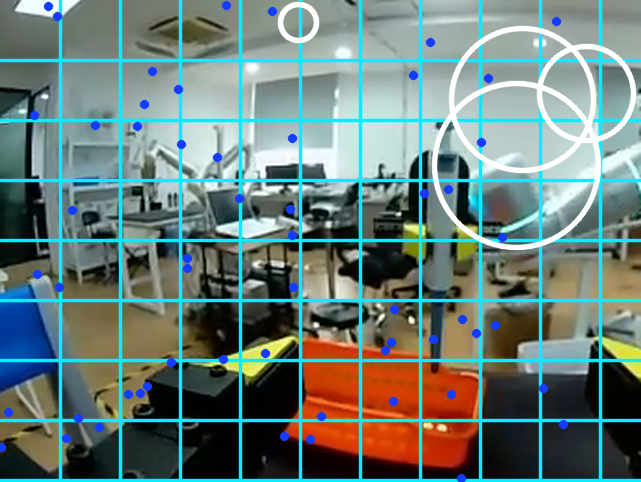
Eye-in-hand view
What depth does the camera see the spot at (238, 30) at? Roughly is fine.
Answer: Approximately 3.9 metres
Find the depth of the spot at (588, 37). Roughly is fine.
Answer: Approximately 3.0 metres
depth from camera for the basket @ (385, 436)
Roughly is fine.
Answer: Approximately 0.4 metres
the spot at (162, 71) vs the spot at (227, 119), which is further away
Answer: The spot at (227, 119)
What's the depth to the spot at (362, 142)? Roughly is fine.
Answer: Approximately 5.5 metres
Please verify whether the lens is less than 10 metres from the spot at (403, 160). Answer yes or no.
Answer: Yes
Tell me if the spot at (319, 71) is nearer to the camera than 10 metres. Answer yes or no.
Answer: Yes
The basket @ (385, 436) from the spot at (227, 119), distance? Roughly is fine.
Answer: Approximately 6.4 metres
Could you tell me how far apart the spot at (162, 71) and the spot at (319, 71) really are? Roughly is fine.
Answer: Approximately 2.3 metres
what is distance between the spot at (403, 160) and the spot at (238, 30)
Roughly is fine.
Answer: Approximately 2.8 metres
